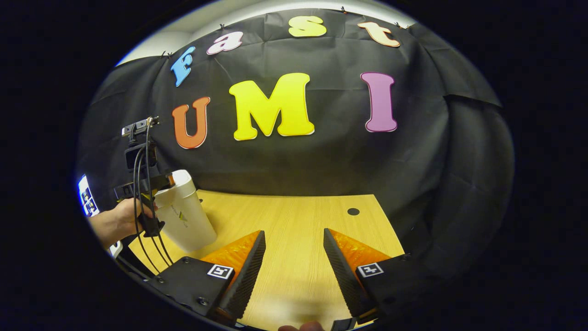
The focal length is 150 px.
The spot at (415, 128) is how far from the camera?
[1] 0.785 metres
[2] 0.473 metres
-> 2
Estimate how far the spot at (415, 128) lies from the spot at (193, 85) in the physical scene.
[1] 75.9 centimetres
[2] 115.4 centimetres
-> 2
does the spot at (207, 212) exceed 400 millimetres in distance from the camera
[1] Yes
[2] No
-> 1
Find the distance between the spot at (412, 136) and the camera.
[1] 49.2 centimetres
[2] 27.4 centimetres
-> 1
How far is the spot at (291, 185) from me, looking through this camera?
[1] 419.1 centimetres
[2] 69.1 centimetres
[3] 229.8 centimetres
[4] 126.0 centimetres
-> 2
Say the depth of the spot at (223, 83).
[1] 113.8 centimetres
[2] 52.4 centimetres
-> 2
